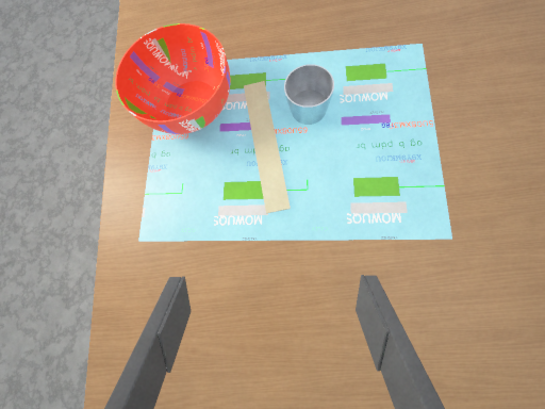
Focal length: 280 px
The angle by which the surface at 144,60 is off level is 80 degrees.
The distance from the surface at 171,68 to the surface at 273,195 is 23 cm.
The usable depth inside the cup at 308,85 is 4 cm.
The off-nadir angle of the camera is 16 degrees.
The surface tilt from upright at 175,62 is 32 degrees.
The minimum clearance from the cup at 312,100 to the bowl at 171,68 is 7 cm.
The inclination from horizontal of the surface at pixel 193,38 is 83 degrees.
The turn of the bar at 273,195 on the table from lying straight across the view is 80 degrees.
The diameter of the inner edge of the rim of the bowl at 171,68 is 13 cm.
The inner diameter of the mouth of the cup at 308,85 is 5 cm.
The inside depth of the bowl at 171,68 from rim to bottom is 6 cm.
